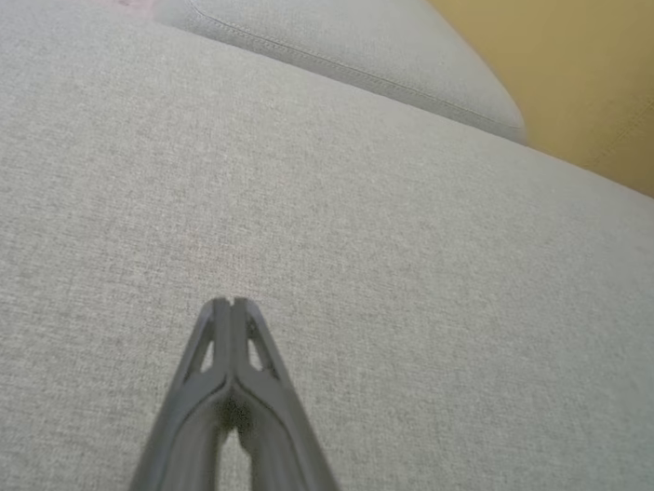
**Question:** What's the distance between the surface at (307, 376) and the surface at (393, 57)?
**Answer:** 57.2 centimetres

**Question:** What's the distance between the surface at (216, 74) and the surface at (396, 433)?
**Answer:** 26.7 centimetres

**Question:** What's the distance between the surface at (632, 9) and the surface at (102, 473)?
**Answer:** 85.1 centimetres

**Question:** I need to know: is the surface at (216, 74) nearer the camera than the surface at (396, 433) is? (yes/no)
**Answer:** No

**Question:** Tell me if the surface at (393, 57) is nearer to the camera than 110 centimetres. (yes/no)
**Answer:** Yes

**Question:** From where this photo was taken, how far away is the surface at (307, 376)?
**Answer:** 17.7 centimetres

